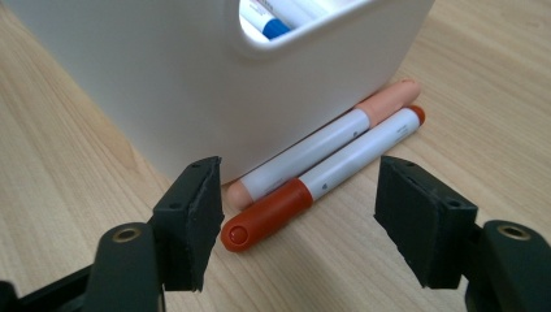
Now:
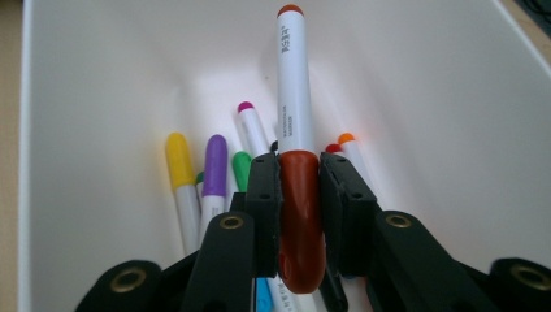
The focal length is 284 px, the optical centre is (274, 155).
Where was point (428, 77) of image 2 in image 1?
out of view
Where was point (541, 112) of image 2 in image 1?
out of view
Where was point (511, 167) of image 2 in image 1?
out of view
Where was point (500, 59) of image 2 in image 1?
out of view
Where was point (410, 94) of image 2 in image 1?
out of view
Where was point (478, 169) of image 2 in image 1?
out of view
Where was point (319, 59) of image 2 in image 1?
out of view
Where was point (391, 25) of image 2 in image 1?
out of view
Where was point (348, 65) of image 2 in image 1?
out of view
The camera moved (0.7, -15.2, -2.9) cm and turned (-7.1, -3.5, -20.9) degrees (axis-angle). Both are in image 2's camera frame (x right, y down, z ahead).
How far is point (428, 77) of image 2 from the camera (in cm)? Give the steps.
In image 1: out of view, so can't triangulate
Depth by eye ≈ 16.7 cm
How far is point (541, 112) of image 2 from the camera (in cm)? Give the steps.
In image 1: out of view, so can't triangulate
Depth by eye ≈ 11.5 cm
